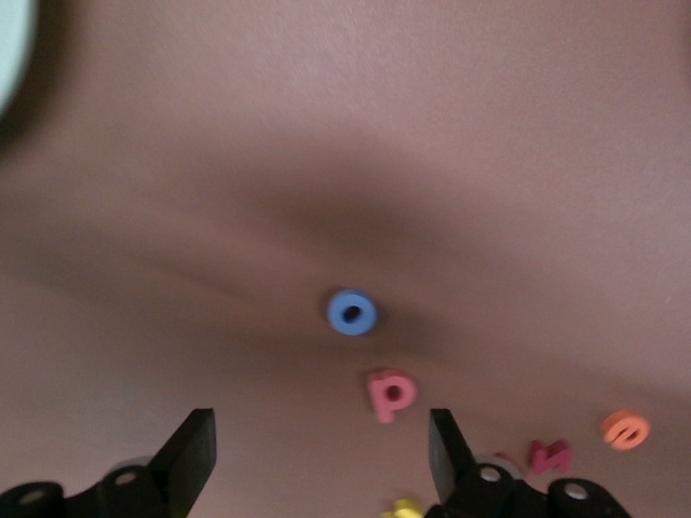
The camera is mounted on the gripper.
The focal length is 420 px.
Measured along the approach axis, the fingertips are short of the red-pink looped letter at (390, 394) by 8.6 centimeters.
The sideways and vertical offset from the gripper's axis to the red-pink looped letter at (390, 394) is 3.5 centimeters to the right and 2.4 centimeters down.
